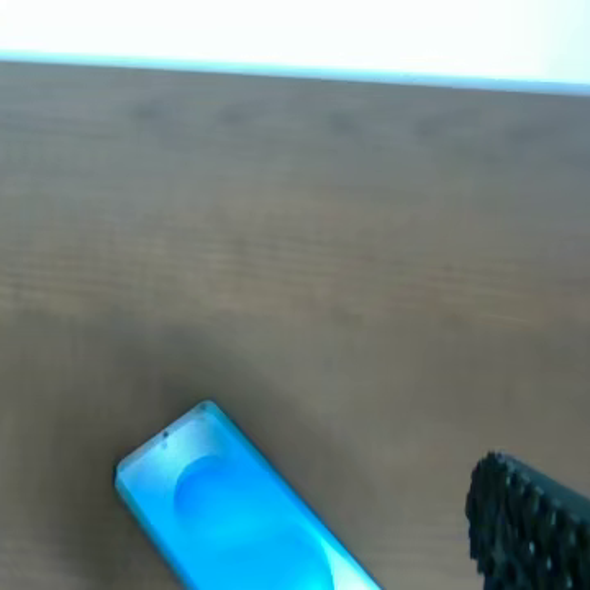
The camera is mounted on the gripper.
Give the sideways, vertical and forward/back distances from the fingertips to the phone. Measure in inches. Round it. 0 inches right, then 6 inches down, then 5 inches forward
